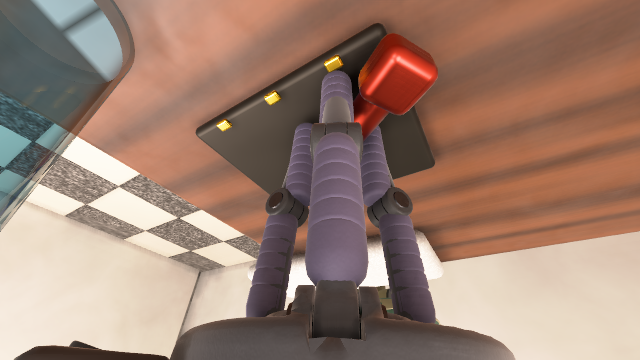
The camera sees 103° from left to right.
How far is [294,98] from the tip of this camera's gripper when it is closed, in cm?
2.8

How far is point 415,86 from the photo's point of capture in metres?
0.096

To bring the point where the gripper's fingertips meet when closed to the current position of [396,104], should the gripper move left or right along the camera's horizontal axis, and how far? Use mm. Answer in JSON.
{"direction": "right", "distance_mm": 22}

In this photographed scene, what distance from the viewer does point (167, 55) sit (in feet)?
0.411

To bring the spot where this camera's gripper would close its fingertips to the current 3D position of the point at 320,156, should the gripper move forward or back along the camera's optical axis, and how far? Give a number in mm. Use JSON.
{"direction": "back", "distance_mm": 58}

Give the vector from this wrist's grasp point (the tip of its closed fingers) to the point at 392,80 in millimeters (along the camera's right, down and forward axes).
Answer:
(18, -12, -36)

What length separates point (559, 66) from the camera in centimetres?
12.2

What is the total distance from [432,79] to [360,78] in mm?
27

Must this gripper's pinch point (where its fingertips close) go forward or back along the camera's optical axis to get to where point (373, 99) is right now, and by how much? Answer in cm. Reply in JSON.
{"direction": "back", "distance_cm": 2.9}

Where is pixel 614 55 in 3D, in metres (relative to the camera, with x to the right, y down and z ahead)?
(0.134, -0.057, 0.117)

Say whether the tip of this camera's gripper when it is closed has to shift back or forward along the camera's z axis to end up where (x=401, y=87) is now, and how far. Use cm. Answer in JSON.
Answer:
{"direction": "back", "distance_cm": 3.4}

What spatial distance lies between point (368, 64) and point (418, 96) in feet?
0.076

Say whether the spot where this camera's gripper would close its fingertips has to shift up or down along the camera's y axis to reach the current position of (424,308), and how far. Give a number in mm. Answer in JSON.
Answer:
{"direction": "down", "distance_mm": 67}

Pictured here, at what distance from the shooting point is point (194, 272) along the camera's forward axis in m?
2.489

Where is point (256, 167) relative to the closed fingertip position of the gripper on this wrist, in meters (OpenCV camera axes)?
(-0.052, 0.016, 0.044)

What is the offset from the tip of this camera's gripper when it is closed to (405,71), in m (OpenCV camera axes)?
(0.022, -0.014, -0.038)

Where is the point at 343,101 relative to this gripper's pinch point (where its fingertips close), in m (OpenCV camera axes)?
(0.001, -0.006, -0.030)

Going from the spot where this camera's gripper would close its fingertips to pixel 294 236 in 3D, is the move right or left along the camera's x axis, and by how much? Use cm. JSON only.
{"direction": "left", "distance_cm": 1.9}

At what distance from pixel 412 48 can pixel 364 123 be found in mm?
33

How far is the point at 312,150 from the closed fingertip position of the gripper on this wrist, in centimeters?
5.3
